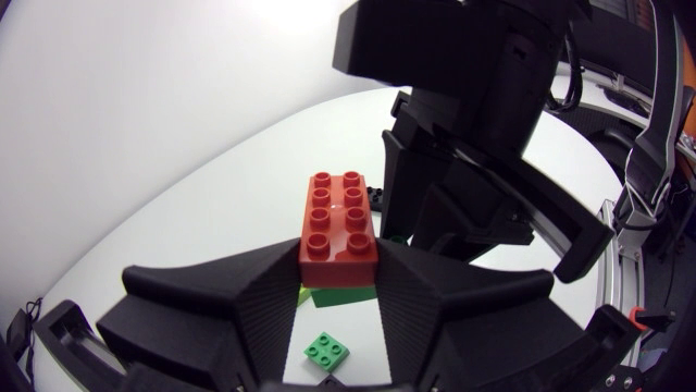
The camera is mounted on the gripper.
<question>How far away does the red brick seen at (339, 218) sit from the point where this was shot in metres? A rough figure will do.</question>
<answer>Approximately 0.11 meters.</answer>
<question>What's the depth to the spot at pixel (156, 133) in metres? A rough figure will do.</question>
<answer>0.51 meters.</answer>
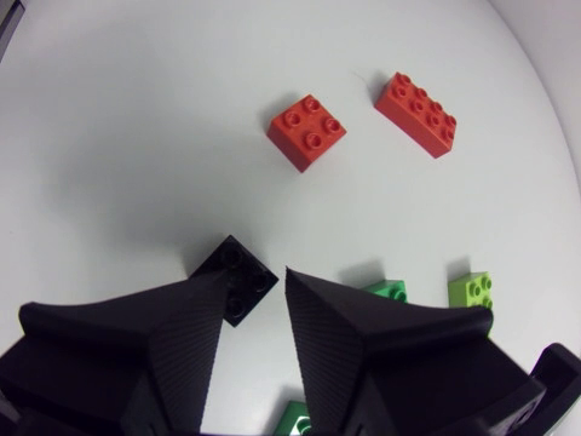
<question>How far away does the light green brick seen at (471, 288) sit from the point where this was shot in metres? A rough figure will do.</question>
<answer>Approximately 0.16 meters.</answer>
<question>What's the depth to the small black duplo brick seen at (237, 276) in metres? A rough figure will do.</question>
<answer>0.12 meters.</answer>
